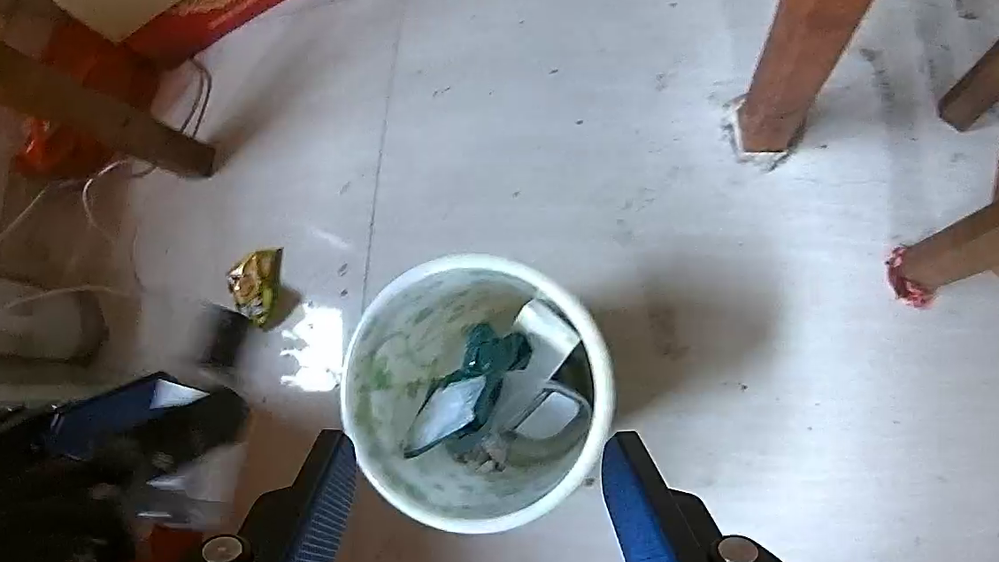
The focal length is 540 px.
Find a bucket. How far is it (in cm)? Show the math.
Pixel: (599, 423)
Edge pixels: (477, 254), (477, 535)
Size in pixels = 535 - 254 = 281 px
True size ≈ 18.4 cm
Distance = focal length · true size / size in pixels = 540 · 18.4 / 281 = 35.4 cm
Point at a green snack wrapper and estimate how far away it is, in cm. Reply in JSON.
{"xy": [257, 272], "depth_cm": 59.1}
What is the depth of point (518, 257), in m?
0.530
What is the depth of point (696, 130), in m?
0.493
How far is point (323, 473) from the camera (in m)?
0.102
